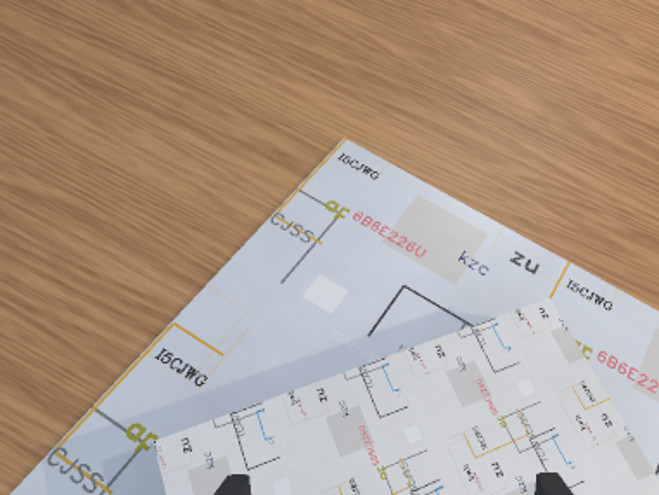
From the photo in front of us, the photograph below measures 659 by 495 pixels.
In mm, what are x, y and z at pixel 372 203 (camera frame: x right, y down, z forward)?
(30, -25, 338)

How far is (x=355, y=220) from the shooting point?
0.331 metres

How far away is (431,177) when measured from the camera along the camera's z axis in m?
0.352

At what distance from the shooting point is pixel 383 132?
14.67 inches

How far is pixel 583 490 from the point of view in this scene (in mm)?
221

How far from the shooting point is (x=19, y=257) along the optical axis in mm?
319

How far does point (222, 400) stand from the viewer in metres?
0.272

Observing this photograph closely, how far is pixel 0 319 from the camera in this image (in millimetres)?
299

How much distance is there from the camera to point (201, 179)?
0.349 metres

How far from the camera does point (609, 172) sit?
1.172ft
